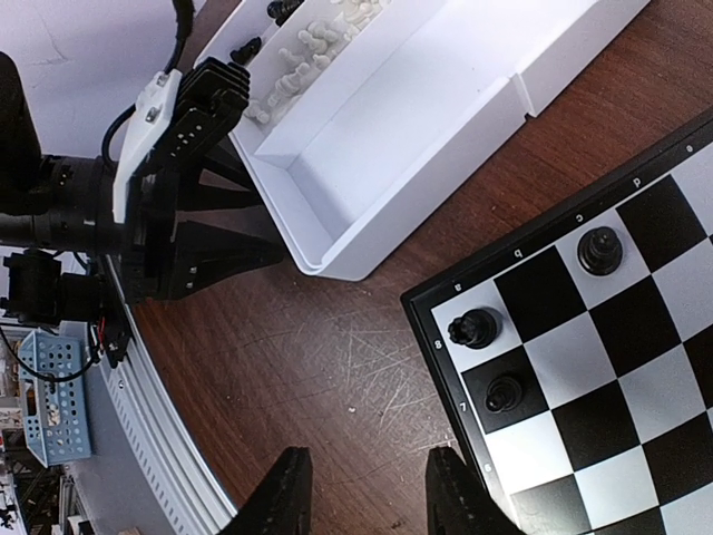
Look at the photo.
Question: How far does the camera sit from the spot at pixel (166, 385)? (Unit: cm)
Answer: 33

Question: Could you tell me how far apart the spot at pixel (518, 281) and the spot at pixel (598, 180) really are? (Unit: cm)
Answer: 6

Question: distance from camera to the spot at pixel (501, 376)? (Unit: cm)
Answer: 15

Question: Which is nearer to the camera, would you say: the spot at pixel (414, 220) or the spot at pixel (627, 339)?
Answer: spot at pixel (627, 339)

